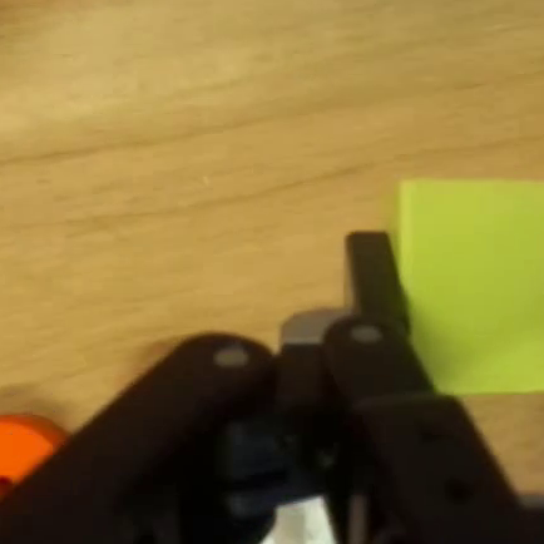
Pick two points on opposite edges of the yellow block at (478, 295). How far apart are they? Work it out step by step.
True size: about 3.5 cm
Opposite edges: (477, 179), (479, 393)
Size in the image = sqrt((479 - 477)^2 + (393 - 179)^2) = 214 px
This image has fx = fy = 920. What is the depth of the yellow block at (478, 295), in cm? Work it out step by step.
Depth = focal length * true size / size in the image = 920 * 3.5 / 214 = 15.0 cm
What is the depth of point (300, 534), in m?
0.249
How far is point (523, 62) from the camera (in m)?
0.250
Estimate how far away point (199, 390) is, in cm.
11.2
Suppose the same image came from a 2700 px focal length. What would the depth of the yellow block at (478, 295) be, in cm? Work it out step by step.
Depth = focal length * true size / size in the image = 2700 * 3.5 / 214 = 44.2 cm
